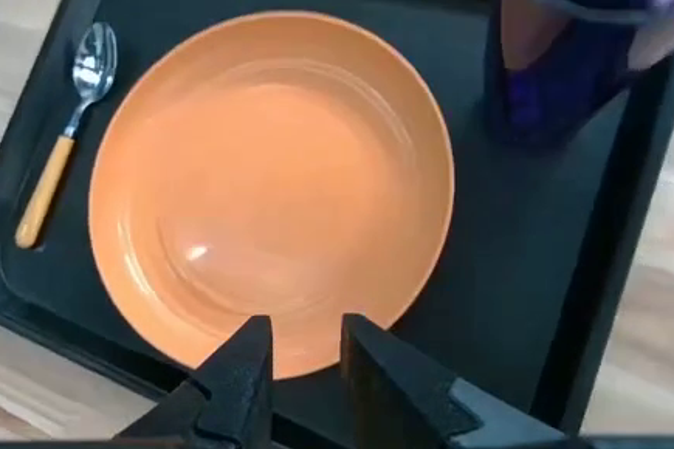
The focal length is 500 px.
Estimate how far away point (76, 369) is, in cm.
38.6
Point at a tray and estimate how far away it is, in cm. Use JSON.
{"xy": [510, 315], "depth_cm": 30.7}
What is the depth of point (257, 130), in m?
0.372
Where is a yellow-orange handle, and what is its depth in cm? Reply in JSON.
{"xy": [28, 231], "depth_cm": 41.0}
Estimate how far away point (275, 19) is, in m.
0.357
